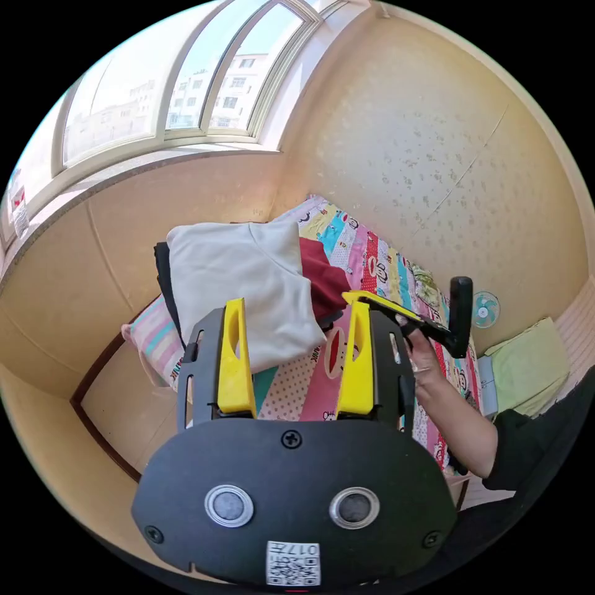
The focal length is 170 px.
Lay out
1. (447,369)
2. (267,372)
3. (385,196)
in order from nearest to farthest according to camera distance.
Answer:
(267,372), (447,369), (385,196)

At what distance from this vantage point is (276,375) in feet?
1.716

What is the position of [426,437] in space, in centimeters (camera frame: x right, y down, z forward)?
(62.1, 66.6, 57.2)

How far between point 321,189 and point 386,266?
3.119ft

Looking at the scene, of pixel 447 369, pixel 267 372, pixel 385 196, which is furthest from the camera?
pixel 385 196

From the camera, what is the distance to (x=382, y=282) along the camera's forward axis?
1.110m

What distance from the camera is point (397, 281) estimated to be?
1.221 metres

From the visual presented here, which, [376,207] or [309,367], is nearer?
[309,367]

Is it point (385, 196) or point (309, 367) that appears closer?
point (309, 367)

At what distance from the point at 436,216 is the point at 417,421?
1.603m

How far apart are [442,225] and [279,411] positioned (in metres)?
1.865

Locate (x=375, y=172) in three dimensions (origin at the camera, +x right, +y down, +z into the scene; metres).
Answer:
(0.654, -1.130, 1.186)

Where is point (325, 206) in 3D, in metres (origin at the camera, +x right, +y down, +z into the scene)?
(0.219, -0.860, 1.421)

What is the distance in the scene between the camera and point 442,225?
1192mm

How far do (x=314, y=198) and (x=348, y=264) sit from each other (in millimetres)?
871

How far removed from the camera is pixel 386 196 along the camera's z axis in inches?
50.58

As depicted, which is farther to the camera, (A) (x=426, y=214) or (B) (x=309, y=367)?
(A) (x=426, y=214)

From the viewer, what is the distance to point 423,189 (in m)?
1.091

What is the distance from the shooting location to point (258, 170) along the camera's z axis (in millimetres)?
1131

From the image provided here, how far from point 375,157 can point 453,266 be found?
4.235 feet

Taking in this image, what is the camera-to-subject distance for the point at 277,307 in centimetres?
42.2

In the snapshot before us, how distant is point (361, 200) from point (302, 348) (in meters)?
1.541

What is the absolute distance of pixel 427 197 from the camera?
1.116m
